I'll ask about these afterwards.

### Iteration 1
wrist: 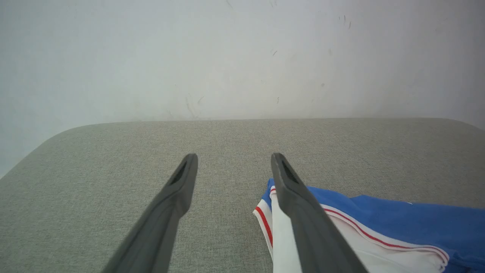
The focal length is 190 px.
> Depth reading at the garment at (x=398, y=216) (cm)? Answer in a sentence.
I'd estimate 21 cm.

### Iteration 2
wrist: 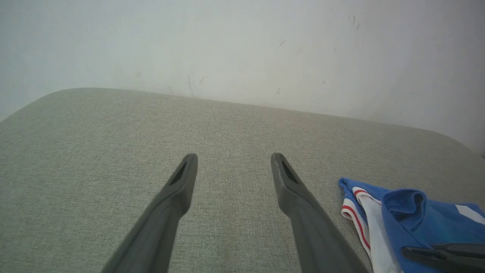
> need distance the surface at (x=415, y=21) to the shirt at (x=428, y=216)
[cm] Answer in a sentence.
It's about 53 cm.
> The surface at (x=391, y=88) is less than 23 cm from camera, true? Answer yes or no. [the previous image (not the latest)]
No.
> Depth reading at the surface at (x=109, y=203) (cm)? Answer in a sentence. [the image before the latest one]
It's 23 cm away.
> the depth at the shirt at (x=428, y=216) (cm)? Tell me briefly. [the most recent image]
18 cm.
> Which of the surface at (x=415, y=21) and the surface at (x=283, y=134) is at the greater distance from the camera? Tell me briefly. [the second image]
the surface at (x=415, y=21)
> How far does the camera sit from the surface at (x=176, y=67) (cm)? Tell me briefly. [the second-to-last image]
Close to 50 cm.
